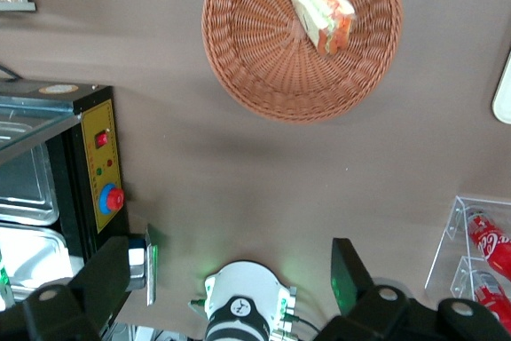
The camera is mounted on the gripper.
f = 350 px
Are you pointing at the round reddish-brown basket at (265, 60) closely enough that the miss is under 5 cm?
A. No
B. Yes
A
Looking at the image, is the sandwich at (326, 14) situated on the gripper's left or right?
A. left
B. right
B
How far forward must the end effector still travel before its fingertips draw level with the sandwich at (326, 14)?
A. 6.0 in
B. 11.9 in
B
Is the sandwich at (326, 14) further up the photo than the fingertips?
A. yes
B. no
A
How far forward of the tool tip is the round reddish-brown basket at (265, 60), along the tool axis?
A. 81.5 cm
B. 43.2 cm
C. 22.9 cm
B
